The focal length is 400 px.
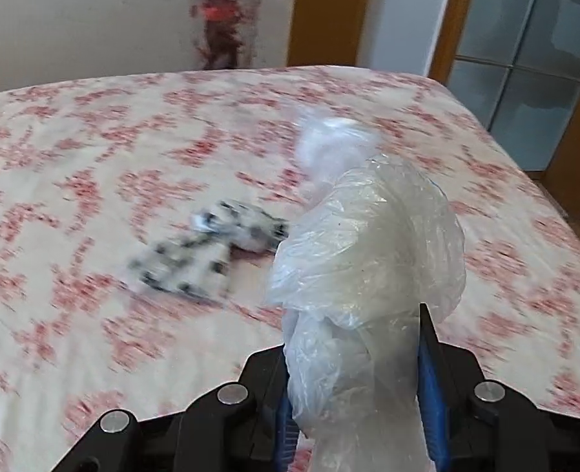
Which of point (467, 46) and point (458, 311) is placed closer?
point (458, 311)

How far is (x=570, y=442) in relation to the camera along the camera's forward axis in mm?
56

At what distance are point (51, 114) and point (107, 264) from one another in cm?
24.3

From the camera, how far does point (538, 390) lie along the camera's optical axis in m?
0.18

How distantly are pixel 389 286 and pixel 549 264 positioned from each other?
0.746ft

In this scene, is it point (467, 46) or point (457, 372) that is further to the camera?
point (467, 46)

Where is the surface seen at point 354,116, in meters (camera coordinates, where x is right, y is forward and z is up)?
(0.063, 0.384, 0.120)

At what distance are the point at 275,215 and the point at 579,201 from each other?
1.77 meters

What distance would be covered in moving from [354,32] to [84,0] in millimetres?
625

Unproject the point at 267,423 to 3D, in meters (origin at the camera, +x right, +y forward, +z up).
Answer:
(-0.006, 0.073, -0.037)

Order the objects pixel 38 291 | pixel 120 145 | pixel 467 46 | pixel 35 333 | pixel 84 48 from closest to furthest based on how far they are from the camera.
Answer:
pixel 35 333
pixel 38 291
pixel 120 145
pixel 84 48
pixel 467 46

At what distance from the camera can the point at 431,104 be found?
0.42 m

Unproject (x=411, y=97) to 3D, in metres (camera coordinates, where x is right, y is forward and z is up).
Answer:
(0.138, 0.431, 0.163)

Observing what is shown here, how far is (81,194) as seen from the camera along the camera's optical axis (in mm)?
273

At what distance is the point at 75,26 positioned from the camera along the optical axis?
0.71 meters

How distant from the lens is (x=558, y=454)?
54mm

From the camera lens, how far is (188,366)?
188 millimetres

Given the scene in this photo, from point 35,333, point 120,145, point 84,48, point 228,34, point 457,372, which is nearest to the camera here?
point 457,372

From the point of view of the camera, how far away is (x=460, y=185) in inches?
12.40

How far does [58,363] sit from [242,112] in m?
0.28

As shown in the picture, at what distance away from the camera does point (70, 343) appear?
188 millimetres

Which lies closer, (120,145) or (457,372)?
(457,372)

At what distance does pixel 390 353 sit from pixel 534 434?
41 millimetres
